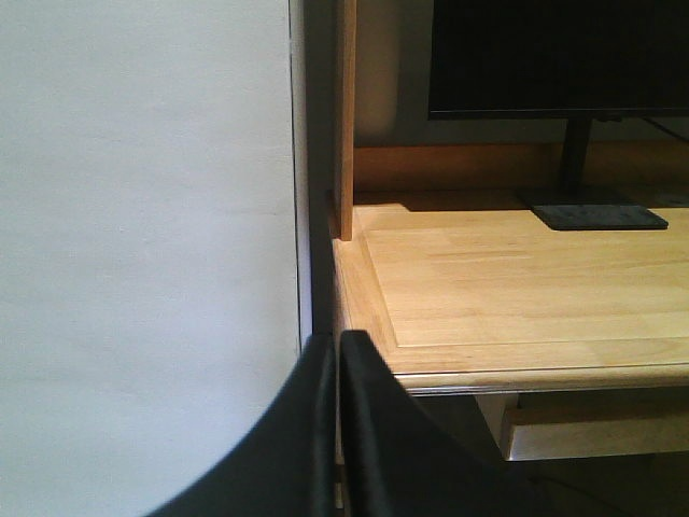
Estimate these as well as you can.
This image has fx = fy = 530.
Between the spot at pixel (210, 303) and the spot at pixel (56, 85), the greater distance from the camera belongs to the spot at pixel (210, 303).
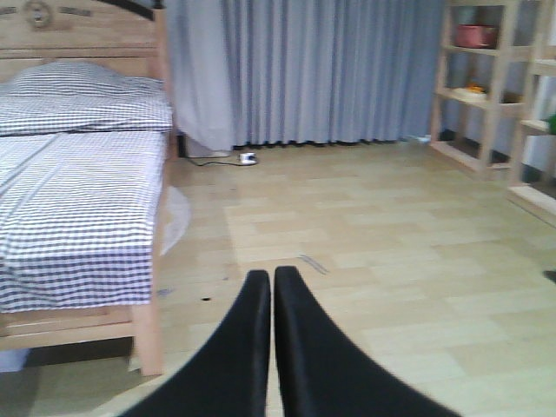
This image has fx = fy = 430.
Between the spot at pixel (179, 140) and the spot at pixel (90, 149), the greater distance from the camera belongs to the spot at pixel (179, 140).
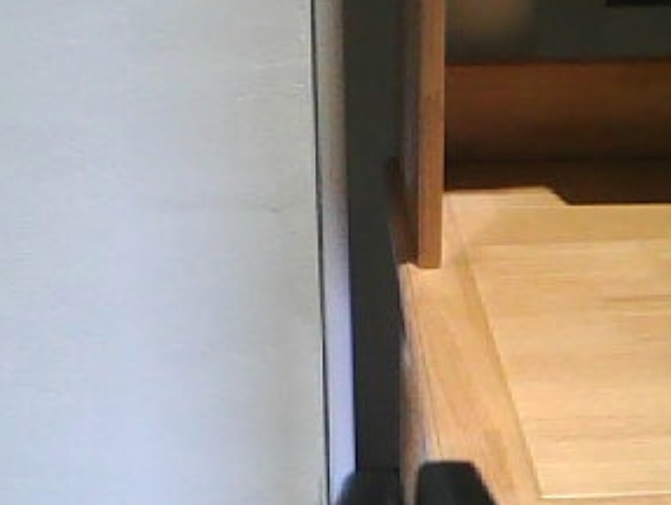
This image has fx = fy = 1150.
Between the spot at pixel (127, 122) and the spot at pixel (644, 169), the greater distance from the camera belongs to the spot at pixel (644, 169).
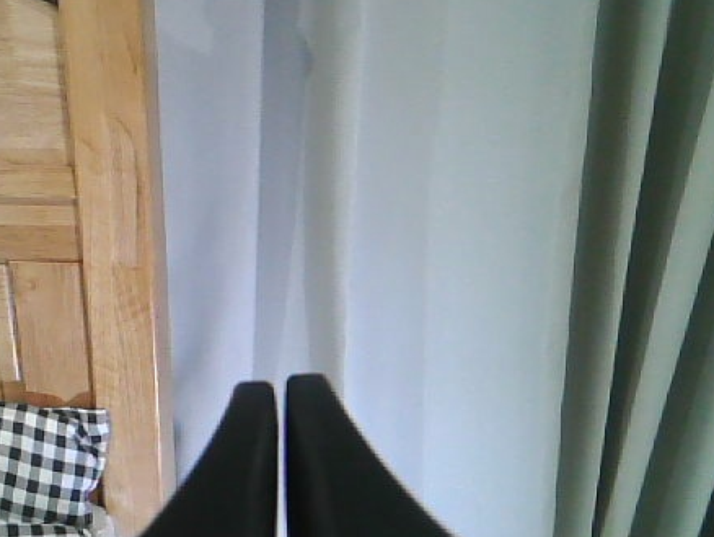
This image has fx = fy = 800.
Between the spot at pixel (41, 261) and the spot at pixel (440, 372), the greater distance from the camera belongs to the spot at pixel (440, 372).
